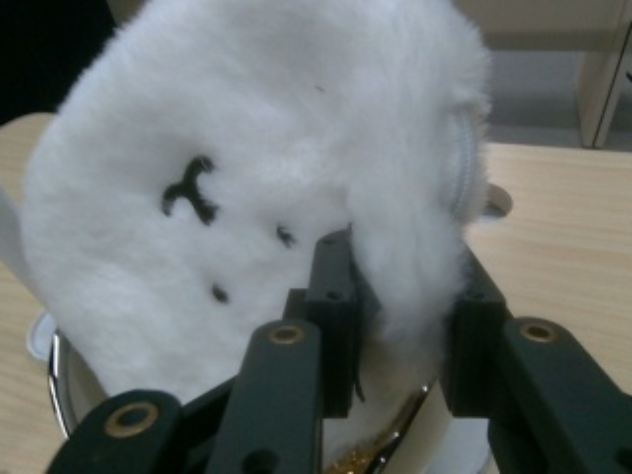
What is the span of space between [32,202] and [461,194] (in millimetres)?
121

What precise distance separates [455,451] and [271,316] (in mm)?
103

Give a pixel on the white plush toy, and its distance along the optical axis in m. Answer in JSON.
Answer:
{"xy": [255, 186], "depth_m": 0.109}

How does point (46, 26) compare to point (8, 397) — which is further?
point (46, 26)

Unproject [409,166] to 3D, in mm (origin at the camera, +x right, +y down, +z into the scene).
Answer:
(17, -12, 75)

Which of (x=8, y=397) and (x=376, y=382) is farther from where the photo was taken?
(x=8, y=397)

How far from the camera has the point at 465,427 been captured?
16.8 centimetres

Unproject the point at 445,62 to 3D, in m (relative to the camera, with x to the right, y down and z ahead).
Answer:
(0.025, -0.033, 0.080)

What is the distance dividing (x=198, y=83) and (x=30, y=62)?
127.6 centimetres

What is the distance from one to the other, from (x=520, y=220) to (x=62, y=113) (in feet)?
0.823

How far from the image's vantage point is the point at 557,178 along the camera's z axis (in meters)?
0.293

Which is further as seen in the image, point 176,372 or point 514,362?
point 176,372

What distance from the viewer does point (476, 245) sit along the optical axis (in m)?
0.258

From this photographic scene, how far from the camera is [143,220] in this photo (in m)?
0.123

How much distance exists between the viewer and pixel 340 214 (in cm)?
9.8

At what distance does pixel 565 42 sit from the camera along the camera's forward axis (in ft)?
3.765

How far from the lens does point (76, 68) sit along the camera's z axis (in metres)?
1.211

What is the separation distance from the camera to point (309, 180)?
101 mm
